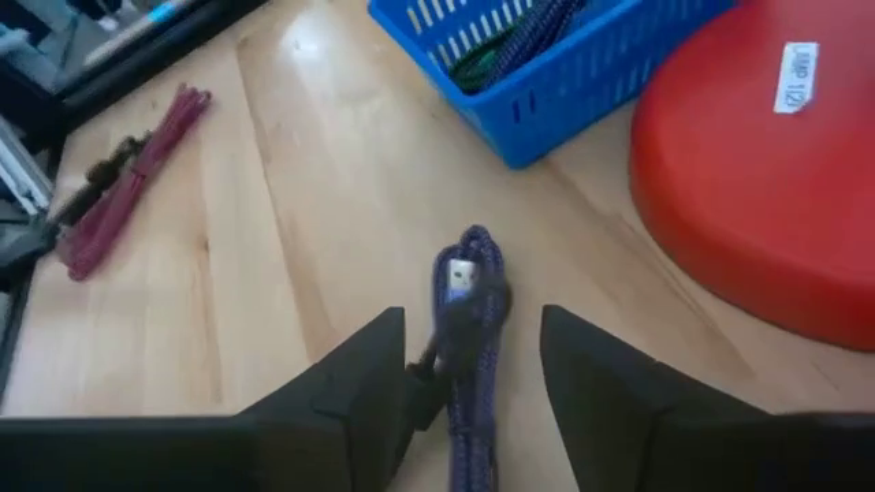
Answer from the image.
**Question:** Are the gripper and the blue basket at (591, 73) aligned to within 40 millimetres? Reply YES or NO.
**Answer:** NO

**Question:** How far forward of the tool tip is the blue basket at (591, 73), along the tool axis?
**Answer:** That'd be 9.4 centimetres.

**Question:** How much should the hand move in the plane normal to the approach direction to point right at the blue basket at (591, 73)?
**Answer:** You'd move 5.2 centimetres to the right and 5.9 centimetres up.

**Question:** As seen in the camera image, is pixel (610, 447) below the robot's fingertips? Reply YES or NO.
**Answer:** YES.

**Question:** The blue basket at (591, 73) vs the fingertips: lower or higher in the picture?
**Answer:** The blue basket at (591, 73) is higher in the picture.

